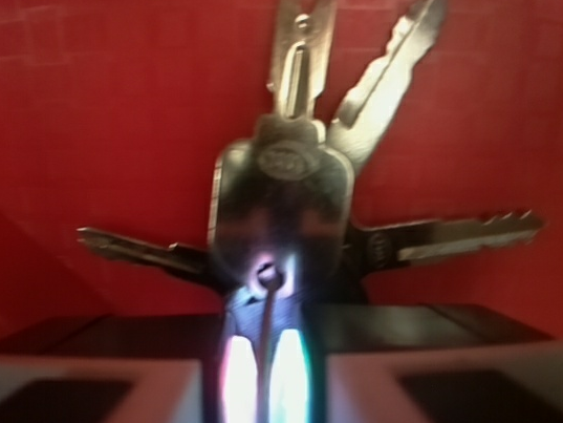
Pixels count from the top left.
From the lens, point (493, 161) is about 7.0 cm away.
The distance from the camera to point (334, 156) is 6.4 cm.
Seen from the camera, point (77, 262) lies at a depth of 7.7 cm.
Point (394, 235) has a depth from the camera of 7.2 cm.
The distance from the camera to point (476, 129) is 6.8 cm.
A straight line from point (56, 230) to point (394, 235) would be 7.5 cm long.
